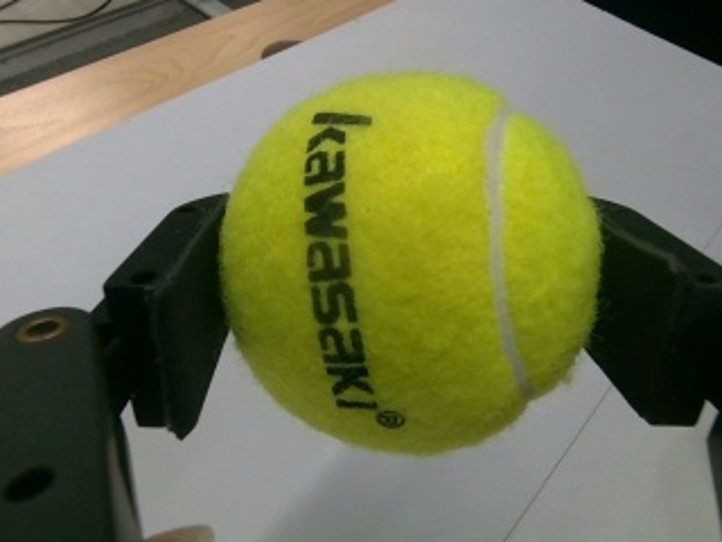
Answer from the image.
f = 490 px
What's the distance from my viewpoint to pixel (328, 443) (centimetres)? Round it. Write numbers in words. twenty centimetres
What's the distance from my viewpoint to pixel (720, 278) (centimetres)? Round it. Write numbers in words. eight centimetres
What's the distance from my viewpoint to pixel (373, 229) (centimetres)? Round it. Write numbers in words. seven centimetres
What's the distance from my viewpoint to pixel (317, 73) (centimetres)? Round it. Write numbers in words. thirty-four centimetres
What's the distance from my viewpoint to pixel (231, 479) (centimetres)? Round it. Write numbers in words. eighteen centimetres
